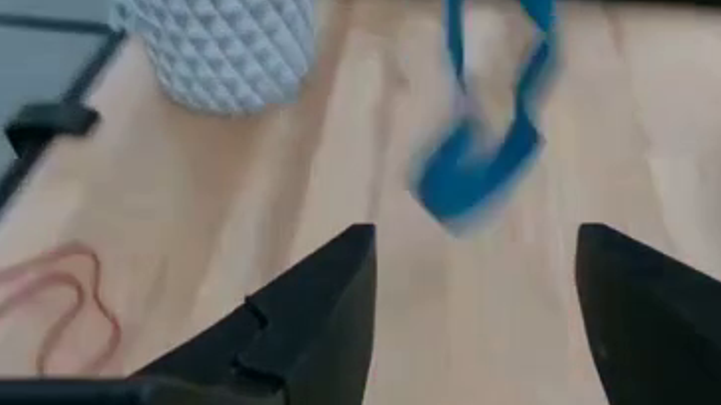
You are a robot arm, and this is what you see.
With the gripper as reference, the white pot at pixel (217, 6) sits to the left.
In camera coordinates, the white pot at pixel (217, 6) has a depth of 41 centimeters.
